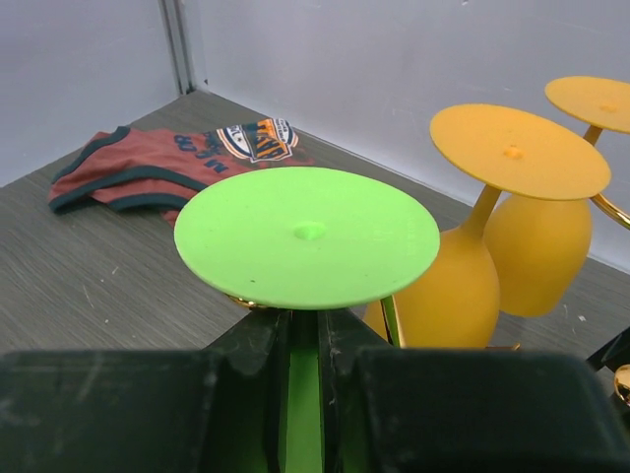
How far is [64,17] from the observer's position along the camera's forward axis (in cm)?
55.3

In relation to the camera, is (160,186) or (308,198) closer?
(308,198)

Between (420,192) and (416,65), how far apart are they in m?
0.171

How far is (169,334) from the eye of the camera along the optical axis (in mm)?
391

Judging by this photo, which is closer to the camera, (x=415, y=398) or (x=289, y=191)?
(x=415, y=398)

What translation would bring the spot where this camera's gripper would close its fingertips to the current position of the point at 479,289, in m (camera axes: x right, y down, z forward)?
(0.099, 0.010, 0.071)

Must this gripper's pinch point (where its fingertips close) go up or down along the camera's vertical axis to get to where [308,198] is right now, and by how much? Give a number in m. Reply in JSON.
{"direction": "up", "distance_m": 0.032}

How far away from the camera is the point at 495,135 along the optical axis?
6.87 inches

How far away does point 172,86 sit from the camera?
0.758 m

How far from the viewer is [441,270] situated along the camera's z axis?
0.701ft

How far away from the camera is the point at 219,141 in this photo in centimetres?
60.0

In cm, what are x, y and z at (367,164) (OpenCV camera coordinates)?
(9.0, -12.0, 60.4)

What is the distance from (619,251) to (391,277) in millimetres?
545

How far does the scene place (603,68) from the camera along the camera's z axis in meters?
0.396

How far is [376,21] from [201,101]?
0.358 meters

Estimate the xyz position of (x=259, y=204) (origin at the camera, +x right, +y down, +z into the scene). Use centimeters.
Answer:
(-1.6, -1.1, 12.2)

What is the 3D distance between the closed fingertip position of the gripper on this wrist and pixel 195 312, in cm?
29.2

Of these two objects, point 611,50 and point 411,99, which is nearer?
point 611,50

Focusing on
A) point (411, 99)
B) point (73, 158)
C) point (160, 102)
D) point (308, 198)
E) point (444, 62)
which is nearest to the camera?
point (308, 198)

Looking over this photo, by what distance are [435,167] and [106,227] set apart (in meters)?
0.462

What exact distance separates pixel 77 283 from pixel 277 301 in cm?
42.0

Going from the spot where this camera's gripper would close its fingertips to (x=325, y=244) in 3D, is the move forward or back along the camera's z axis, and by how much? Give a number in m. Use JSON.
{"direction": "back", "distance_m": 0.039}

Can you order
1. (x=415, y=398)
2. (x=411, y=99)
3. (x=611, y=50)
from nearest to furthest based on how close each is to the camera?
(x=415, y=398)
(x=611, y=50)
(x=411, y=99)

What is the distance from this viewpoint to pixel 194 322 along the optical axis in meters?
0.402

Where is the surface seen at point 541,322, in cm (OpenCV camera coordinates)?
(25.6, 9.0, 42.2)

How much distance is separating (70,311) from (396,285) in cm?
41.4

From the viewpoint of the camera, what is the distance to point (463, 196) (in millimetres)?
569
